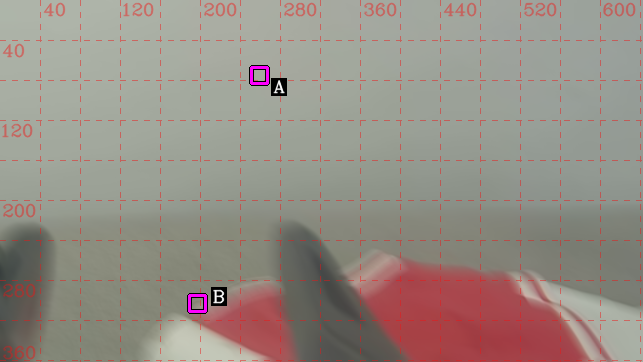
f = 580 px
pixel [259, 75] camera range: 63.8 centimeters
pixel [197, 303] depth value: 34.8 centimeters
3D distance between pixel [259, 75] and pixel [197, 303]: 34.8 centimeters
